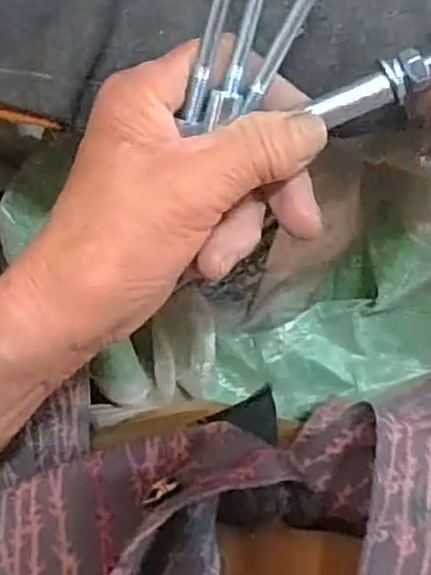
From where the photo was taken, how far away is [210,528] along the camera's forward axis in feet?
0.73

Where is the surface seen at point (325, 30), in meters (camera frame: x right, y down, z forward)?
(0.045, -0.106, 0.264)

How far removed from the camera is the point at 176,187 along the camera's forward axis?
0.677 feet

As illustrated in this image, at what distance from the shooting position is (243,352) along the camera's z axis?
41.7 centimetres

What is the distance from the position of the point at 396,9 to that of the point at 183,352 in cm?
24.8

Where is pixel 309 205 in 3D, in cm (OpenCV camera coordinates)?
(3.3, -3.0, 24.0)

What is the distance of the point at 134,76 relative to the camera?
8.48 inches

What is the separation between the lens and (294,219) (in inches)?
9.52

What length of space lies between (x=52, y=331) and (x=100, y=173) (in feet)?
0.17

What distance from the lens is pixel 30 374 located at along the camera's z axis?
22.8 centimetres

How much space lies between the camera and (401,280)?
385 millimetres

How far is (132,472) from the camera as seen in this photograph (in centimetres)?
23.7

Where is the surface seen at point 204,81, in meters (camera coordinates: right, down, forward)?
(-0.004, -0.072, 0.221)

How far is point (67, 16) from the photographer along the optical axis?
229 millimetres
